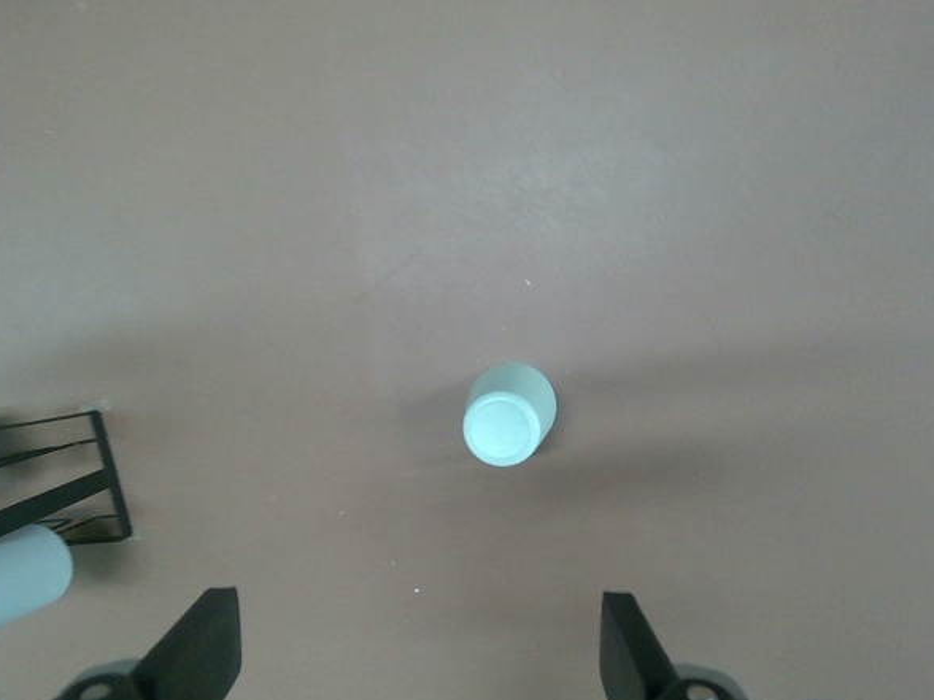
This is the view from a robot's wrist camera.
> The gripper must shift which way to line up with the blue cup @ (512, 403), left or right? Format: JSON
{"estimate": "right"}
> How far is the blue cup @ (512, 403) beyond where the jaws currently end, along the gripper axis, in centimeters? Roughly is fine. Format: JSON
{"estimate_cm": 28}
